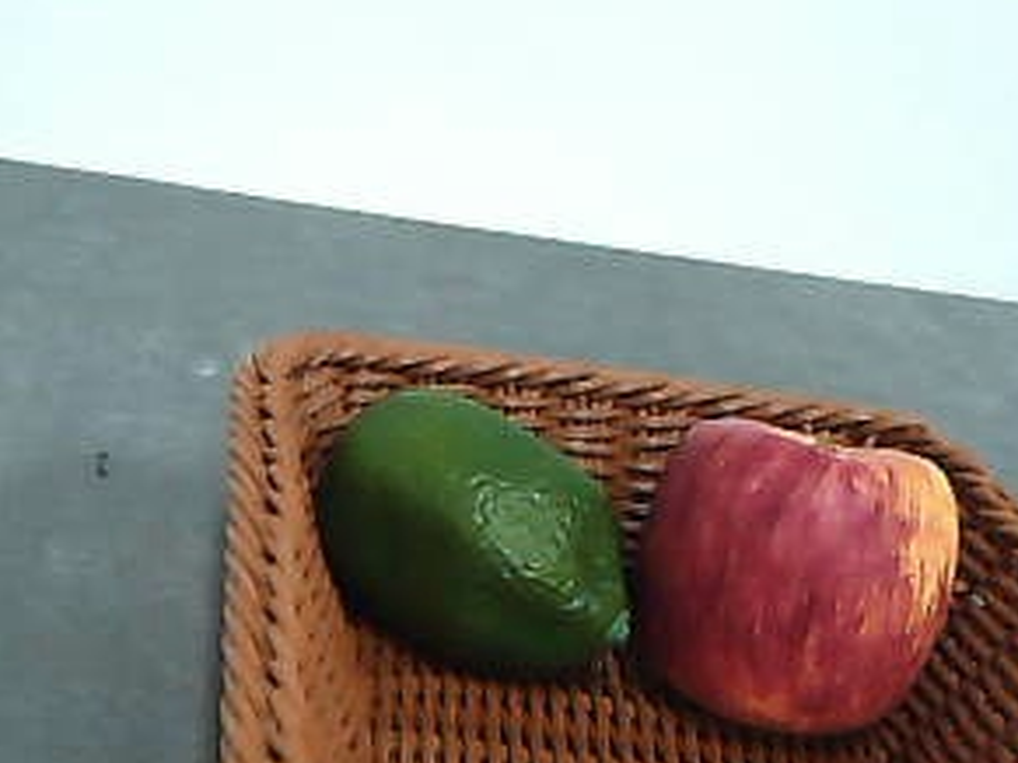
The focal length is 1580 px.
Operator: If the red apple must leave the photo by the nearest side, which way does it travel, left or right? Format: JSON
Robot: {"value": "right"}
Operator: Would moving the red apple a bit to the left, as the camera sees it, bring it sideways closer to the green avocado? Format: JSON
Robot: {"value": "yes"}
